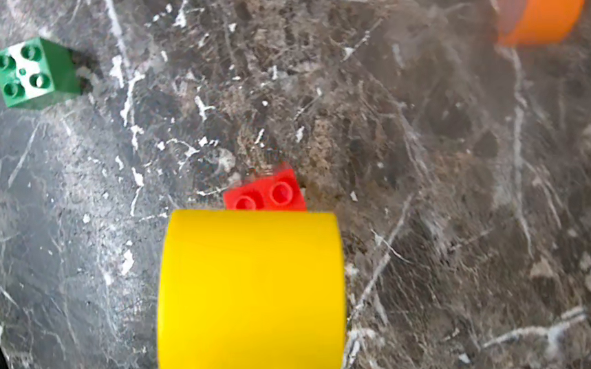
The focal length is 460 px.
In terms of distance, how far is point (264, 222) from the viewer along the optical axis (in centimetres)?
8.7

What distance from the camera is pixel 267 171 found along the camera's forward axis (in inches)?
12.16

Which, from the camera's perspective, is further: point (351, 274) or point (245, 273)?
point (351, 274)

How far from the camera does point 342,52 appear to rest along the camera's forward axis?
0.304m

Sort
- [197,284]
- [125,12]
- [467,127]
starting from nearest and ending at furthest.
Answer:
[197,284] → [125,12] → [467,127]

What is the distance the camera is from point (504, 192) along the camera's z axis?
0.323 metres

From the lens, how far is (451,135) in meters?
0.316

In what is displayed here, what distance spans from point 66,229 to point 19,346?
84mm

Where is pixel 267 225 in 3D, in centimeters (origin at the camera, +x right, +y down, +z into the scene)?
(-0.6, 0.7, 8.7)

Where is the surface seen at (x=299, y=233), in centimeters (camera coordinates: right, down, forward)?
(0.0, 0.8, 8.6)

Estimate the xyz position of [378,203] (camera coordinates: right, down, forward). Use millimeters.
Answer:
(53, 10, 317)

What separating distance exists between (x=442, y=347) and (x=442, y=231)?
73 millimetres

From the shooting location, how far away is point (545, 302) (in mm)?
333

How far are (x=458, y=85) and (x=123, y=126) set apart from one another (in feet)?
0.732

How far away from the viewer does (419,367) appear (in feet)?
1.088

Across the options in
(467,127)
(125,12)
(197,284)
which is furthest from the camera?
(467,127)

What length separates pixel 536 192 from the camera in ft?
1.064

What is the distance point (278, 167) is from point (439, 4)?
0.473ft

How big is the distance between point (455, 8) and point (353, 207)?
0.138 metres

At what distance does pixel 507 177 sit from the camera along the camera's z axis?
0.322 metres

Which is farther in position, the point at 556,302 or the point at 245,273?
the point at 556,302

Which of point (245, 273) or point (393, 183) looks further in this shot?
point (393, 183)

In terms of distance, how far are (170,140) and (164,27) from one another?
0.230ft
